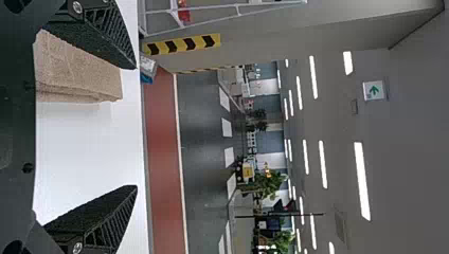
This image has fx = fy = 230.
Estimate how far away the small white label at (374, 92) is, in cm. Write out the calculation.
Real size ≈ 22.5 cm
Edges: (373, 82), (375, 100)
Size in pixels = √((375 - 373)² + (100 - 82)²) = 18 px
Depth = focal length · real size / size in pixels = 230 · 22.5 / 18 = 287.5 cm
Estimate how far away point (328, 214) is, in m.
6.00
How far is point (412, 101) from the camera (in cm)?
240.4
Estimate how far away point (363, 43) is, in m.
2.53
